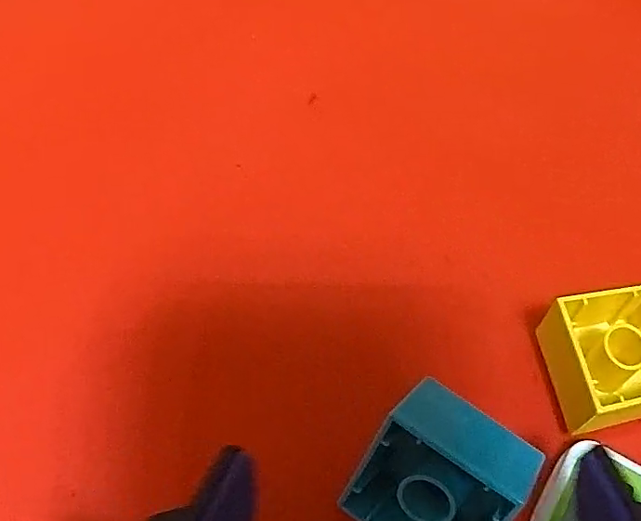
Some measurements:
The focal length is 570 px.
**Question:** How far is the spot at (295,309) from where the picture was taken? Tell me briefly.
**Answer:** Approximately 15.8 cm.

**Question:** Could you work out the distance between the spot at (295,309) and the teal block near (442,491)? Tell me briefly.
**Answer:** About 6.9 cm, straight-line.

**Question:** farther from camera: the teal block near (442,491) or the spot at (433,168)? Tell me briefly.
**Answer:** Looks like the spot at (433,168).

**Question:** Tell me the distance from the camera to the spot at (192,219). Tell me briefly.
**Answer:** Maybe 17.7 cm.

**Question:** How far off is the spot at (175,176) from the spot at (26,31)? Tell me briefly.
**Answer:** 15.3 cm

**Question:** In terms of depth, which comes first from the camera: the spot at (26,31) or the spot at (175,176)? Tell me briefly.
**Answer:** The spot at (175,176) sits closer.

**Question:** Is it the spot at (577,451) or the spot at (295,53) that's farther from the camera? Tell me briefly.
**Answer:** It's the spot at (295,53).

